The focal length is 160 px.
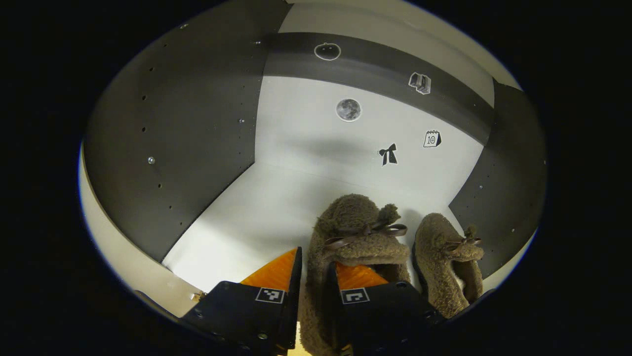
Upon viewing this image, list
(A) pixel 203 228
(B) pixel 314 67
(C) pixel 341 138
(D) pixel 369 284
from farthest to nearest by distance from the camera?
(C) pixel 341 138 > (B) pixel 314 67 > (A) pixel 203 228 > (D) pixel 369 284

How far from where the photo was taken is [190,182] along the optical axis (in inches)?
5.17

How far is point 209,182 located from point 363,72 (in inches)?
11.94

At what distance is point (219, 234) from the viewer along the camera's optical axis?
0.497 feet

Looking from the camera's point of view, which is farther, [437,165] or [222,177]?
[437,165]

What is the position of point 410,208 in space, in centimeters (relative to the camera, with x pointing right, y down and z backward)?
(20.6, 7.2, -29.3)

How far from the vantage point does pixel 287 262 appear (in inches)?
4.03

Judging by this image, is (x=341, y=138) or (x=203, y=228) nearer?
(x=203, y=228)

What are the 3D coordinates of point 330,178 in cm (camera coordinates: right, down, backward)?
(3.3, -0.4, -34.1)

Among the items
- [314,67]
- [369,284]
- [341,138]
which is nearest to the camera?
[369,284]

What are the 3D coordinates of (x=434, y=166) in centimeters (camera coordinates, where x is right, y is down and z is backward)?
(27.5, -3.5, -28.8)

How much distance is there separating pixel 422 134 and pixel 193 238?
1.366 ft

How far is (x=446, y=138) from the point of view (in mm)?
242

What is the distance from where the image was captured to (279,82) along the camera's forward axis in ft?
0.742

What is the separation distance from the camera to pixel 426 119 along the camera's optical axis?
0.757 feet

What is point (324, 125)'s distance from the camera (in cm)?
27.3

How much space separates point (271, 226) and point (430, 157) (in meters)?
0.345

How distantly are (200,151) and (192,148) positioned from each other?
0.051 ft

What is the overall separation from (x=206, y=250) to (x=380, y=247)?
0.560 feet

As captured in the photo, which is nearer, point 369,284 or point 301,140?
point 369,284

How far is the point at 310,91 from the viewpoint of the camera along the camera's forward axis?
23.5 centimetres

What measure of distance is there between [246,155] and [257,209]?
12.4 centimetres

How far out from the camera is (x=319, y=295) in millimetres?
79
